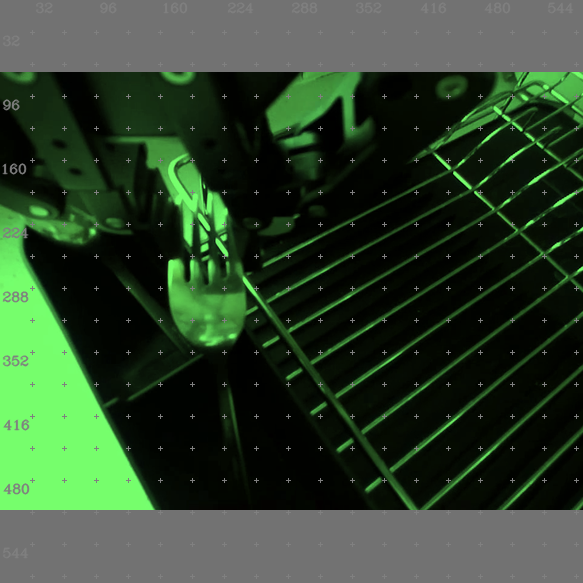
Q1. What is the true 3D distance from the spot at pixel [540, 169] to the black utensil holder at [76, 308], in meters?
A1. Roughly 0.378 meters in a straight line.

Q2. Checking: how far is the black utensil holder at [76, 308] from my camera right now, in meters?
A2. About 0.175 meters.

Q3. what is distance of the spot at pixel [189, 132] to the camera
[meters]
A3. I'd estimate 0.083 meters.

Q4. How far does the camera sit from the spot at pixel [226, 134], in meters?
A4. The spot at pixel [226, 134] sits about 0.084 meters away.

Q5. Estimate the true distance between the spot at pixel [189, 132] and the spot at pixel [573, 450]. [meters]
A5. The distance is about 0.293 meters.

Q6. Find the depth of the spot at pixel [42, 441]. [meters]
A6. Its depth is about 0.324 meters.

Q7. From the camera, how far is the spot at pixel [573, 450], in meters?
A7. I'd say 0.268 meters.

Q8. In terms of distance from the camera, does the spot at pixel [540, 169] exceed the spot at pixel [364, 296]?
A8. Yes.

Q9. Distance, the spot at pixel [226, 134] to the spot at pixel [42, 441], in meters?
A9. It's about 0.324 meters.

